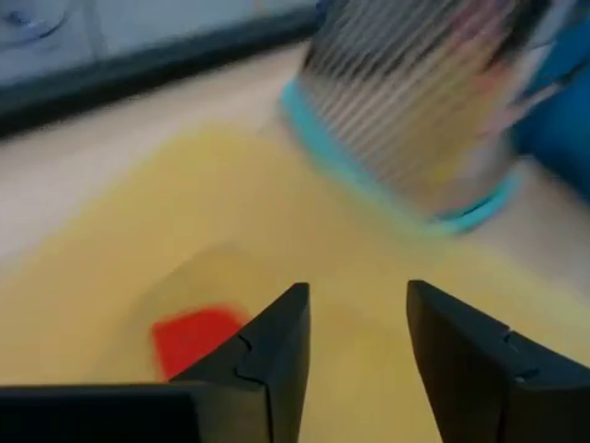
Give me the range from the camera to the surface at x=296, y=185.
9 inches.
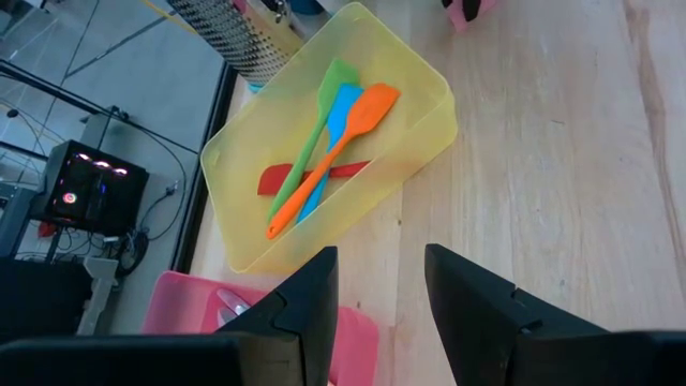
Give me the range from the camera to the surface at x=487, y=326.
3 inches.
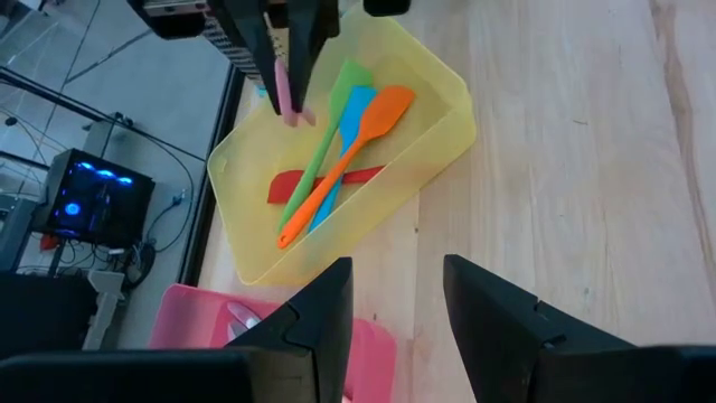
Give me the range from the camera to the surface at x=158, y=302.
74 inches.
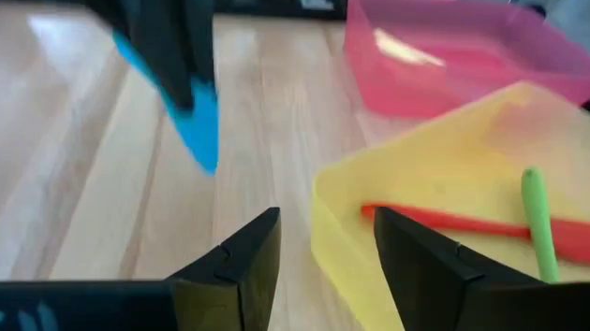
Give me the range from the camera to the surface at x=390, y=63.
11 inches.
